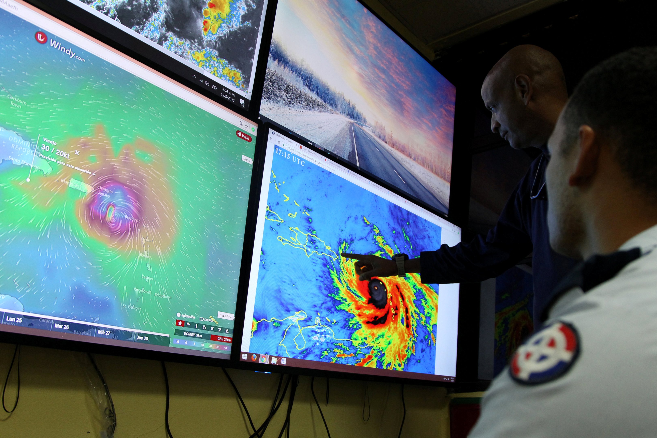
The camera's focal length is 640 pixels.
pixel x=430, y=362 depth from viewpoint: 1.95 metres
the flat screen monitor at x=328, y=283–the bald man at x=525, y=211 distance: 0.54 metres
distant one of pixel x=17, y=185, pixel x=386, y=365: pixel x=386, y=365
